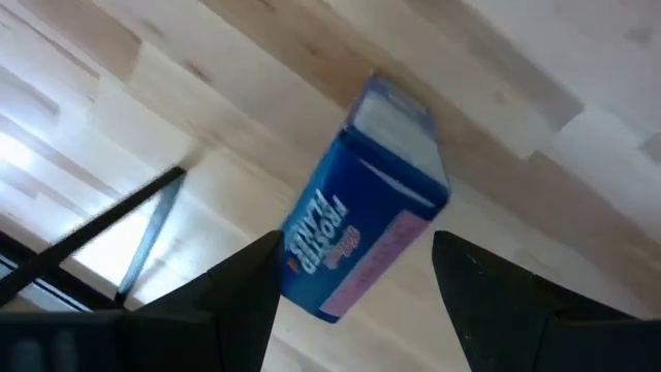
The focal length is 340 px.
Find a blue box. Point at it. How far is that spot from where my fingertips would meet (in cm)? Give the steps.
Where the fingertips would meet: pixel (363, 247), depth ≈ 11.0 cm
Blue box: pixel (362, 196), depth ≈ 10.2 cm
Ahead = object depth - fingertip depth = 10.2 - 11.0 = -0.8 cm
Right of the fingertips ≈ -0.1 cm
Down from the fingertips ≈ -1.7 cm
Straight-line distance = sqrt(ahead^2 + right^2 + down^2) = sqrt((-0.8)^2 + (-0.1)^2 + (-1.7)^2) = 1.9 cm
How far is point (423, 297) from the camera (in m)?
0.273
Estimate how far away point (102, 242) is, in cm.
32.3
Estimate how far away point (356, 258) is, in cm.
11.2
